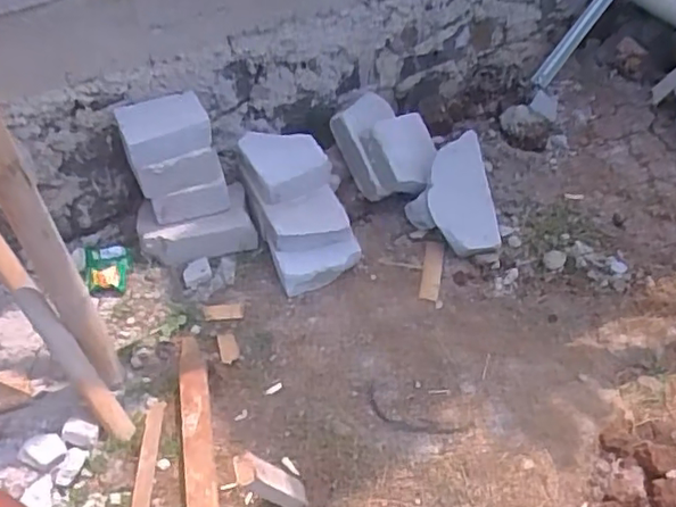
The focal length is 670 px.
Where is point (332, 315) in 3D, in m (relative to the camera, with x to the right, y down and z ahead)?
(-0.014, 0.166, 1.796)

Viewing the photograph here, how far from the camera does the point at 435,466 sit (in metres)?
1.468

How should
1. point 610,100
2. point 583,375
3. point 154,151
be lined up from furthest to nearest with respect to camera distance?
point 610,100 → point 154,151 → point 583,375

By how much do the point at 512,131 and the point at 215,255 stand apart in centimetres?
103.6

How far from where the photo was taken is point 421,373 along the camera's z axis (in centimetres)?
163.9

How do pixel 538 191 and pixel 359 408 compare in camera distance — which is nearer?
pixel 359 408

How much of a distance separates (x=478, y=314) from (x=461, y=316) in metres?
0.045

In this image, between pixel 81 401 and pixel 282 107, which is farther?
pixel 282 107

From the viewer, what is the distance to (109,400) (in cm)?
152.1

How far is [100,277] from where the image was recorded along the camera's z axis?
182.2cm

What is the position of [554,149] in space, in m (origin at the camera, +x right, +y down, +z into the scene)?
(0.693, -0.333, 2.143)

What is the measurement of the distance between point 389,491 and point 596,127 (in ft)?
4.635

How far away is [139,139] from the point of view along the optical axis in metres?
1.739

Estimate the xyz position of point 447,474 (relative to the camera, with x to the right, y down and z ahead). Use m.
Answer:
(0.238, 0.480, 1.454)

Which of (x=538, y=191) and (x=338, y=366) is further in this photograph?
(x=538, y=191)

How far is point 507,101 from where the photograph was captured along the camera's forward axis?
88.84 inches

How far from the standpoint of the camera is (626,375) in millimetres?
1572

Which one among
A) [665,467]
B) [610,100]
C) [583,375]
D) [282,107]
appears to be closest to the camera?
[665,467]

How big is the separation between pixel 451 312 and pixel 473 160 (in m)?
0.435

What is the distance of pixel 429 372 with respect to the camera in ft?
5.369

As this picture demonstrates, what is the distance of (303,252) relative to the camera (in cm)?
180.8

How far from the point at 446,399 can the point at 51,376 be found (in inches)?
37.28

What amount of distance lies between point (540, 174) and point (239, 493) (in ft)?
4.374
